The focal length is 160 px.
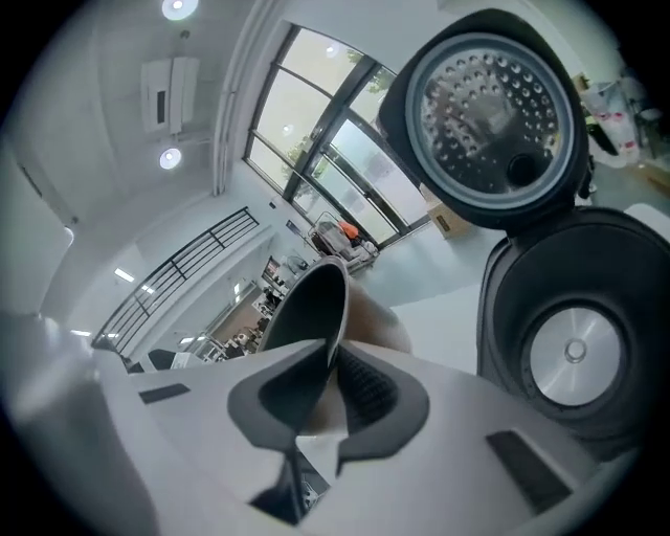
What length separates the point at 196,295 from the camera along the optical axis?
9.413 feet

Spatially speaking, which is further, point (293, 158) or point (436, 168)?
point (293, 158)

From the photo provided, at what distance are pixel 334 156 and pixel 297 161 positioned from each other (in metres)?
0.86

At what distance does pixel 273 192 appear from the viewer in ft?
12.38

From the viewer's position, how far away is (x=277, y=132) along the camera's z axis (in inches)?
108.08

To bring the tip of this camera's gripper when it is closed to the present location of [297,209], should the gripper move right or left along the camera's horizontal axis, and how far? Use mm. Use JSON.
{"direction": "left", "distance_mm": 977}

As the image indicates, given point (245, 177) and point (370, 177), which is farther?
point (245, 177)

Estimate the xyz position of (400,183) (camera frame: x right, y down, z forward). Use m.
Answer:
(1.111, -1.398, 2.444)

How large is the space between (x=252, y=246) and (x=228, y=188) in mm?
2260

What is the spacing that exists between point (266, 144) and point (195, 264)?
3.37 metres

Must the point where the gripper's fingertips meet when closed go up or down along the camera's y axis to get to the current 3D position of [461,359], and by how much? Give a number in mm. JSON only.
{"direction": "down", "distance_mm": 150}

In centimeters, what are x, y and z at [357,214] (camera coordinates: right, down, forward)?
(46.3, -108.5, 327.4)

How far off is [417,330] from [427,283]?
4.945 feet

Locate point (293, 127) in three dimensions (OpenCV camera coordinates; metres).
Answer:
(-0.848, -2.774, 2.542)

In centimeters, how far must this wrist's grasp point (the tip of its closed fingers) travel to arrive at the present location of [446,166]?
25.3

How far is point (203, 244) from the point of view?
3474mm

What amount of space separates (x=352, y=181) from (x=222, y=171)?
3.67 m

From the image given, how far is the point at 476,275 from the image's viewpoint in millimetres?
1151

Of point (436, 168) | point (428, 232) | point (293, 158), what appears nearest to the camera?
point (436, 168)

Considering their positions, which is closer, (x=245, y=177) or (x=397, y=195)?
(x=397, y=195)

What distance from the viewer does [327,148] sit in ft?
8.55

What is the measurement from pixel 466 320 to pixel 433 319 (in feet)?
0.31

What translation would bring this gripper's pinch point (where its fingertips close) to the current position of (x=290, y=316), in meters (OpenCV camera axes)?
(-0.072, 0.038, 0.158)

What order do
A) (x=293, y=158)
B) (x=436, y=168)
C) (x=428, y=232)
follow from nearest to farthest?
(x=436, y=168) → (x=428, y=232) → (x=293, y=158)

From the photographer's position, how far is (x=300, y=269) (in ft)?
12.48

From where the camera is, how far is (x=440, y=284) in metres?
1.50

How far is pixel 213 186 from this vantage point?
380.6 centimetres
